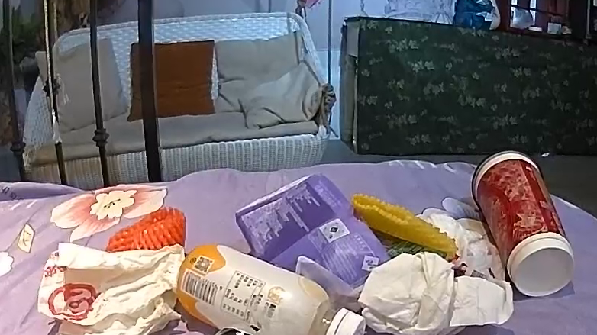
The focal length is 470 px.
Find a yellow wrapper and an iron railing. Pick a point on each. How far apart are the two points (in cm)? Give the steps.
Yellow wrapper: at (404, 225), depth ≈ 39.1 cm
Iron railing: at (148, 48), depth ≈ 87.9 cm
Gap in the image plane ≈ 62.0 cm
Depth gap = 87.9 - 39.1 = 48.8 cm
Straight-line distance = √(gap in the image plane² + depth gap²) = √(62.0² + 48.8²) = 78.9 cm
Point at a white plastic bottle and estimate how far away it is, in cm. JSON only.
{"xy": [263, 301], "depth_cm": 31.5}
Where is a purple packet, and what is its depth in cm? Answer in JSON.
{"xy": [309, 227], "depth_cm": 41.6}
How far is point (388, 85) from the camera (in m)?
2.41
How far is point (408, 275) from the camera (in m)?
0.35
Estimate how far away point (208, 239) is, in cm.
48.2
